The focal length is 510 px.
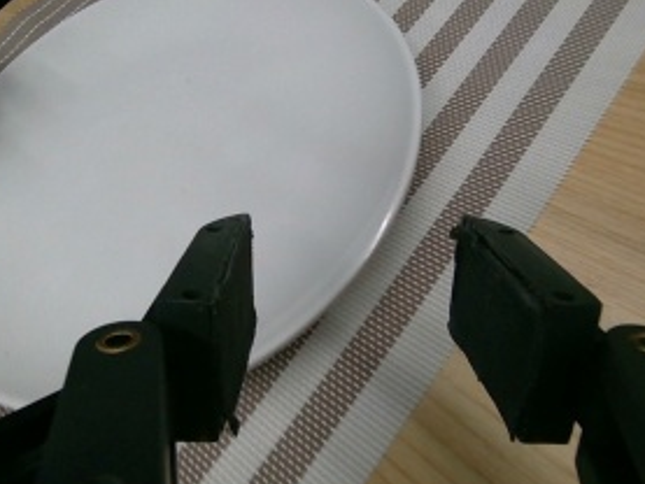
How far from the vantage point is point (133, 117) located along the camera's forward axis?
0.213m

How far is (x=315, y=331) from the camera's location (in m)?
0.154

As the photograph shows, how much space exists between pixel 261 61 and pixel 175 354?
0.164 meters

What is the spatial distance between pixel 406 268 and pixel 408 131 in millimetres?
43

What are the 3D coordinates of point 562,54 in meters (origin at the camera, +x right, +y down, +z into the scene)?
(0.087, -0.068, 0.184)

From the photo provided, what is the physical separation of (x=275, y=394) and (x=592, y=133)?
13.1cm

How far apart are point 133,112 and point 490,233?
0.173 meters

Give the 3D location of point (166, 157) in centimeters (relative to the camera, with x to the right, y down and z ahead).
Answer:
(-6.2, -3.4, 19.8)

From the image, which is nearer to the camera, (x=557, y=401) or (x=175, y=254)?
(x=557, y=401)

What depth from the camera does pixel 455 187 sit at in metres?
0.167

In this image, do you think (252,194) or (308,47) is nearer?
(252,194)

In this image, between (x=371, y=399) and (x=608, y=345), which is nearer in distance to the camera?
(x=608, y=345)

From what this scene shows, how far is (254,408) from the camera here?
0.483 ft

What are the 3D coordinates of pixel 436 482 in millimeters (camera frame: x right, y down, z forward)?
(29, 61, 128)

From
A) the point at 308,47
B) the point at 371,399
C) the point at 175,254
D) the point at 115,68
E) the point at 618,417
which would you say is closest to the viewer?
the point at 618,417

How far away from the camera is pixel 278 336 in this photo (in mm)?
136

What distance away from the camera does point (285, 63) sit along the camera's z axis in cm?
20.4

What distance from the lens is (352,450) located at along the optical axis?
13.6 cm

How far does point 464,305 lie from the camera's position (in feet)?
0.321

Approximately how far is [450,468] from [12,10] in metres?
0.334

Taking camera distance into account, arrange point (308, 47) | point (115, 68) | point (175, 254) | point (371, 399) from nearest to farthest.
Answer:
point (371, 399)
point (175, 254)
point (308, 47)
point (115, 68)

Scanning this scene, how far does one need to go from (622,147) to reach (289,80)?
0.393 ft

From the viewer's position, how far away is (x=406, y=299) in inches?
6.02
